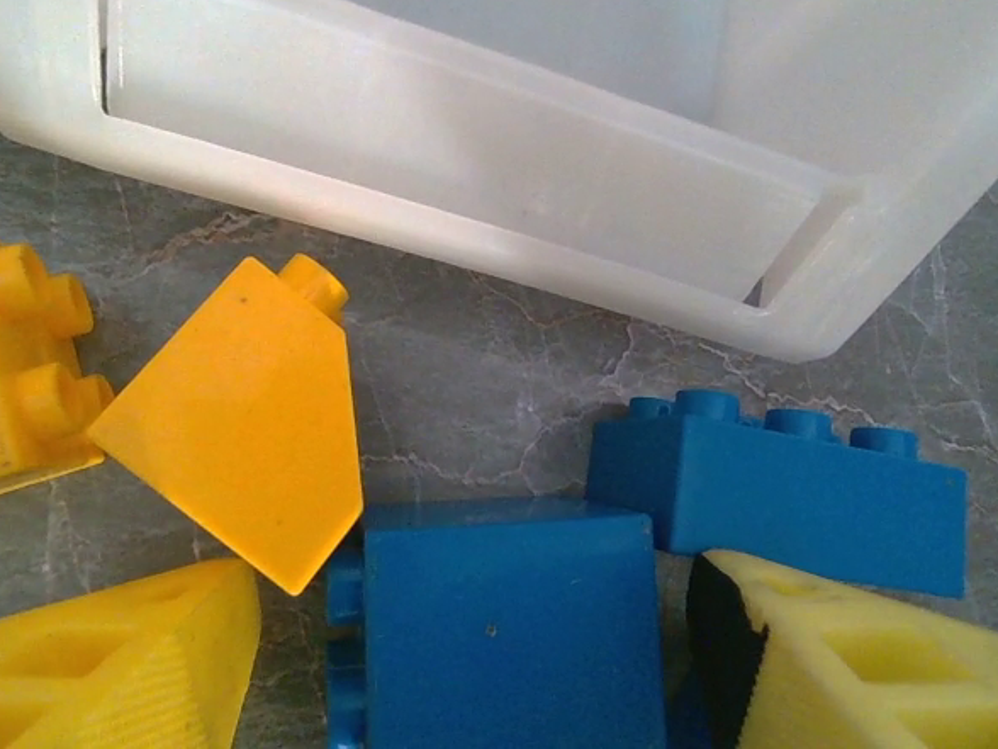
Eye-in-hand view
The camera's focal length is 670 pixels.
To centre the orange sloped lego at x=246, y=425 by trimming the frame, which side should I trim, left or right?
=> right
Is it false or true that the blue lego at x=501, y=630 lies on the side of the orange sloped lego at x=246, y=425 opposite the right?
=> false
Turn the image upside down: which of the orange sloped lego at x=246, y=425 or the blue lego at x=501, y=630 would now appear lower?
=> the orange sloped lego
